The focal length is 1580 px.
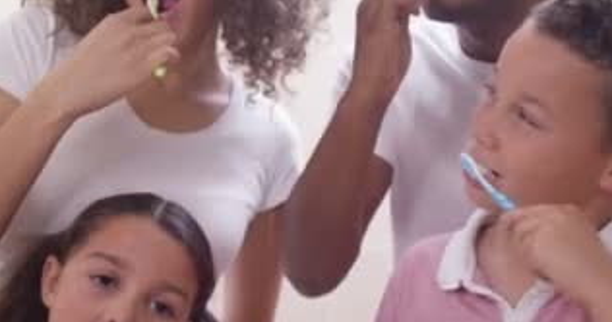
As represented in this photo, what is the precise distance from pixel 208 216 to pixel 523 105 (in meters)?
0.26

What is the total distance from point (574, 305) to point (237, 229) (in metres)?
0.27

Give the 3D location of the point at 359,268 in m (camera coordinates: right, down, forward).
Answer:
(0.04, 0.09, 1.27)

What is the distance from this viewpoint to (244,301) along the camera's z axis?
4.17 ft

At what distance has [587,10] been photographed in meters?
1.19

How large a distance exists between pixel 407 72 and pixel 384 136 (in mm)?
54

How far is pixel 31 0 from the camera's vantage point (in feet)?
4.19

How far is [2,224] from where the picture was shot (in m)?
1.23

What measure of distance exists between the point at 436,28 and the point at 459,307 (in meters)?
0.22

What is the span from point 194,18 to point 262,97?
8 cm

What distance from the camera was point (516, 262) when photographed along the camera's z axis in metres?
1.19

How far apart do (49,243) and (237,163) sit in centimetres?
16

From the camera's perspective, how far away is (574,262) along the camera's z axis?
1.15m

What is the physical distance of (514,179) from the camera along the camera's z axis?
1.19 meters

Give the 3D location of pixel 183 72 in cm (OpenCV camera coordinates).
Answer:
(-10, -7, 125)

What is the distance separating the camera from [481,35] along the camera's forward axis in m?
1.25

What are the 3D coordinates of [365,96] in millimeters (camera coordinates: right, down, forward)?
(47, -51, 1253)

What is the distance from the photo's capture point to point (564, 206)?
1.18 m
